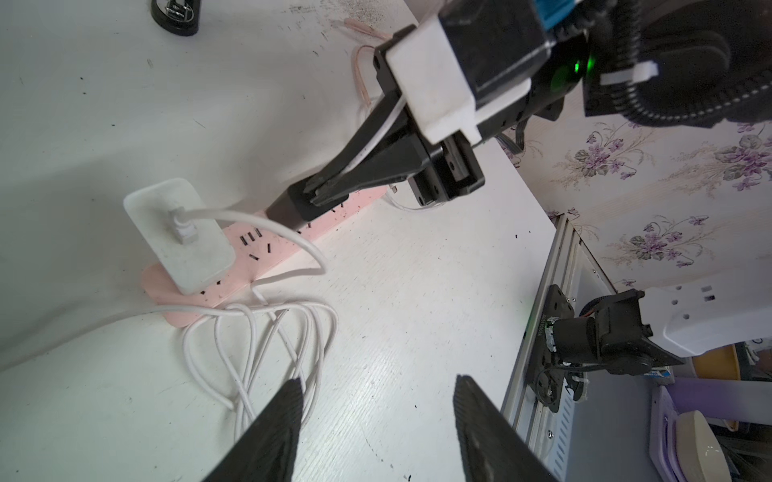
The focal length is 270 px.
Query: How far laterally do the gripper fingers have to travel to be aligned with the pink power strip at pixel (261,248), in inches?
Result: left 3.8in
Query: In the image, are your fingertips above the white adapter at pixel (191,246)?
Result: no
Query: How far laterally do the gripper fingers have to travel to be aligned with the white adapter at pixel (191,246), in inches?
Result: left 4.1in
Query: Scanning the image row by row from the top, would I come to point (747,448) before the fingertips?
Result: no
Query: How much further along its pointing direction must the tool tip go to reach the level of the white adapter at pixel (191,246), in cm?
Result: 6.7cm
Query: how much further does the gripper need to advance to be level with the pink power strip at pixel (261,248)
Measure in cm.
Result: 13.1cm
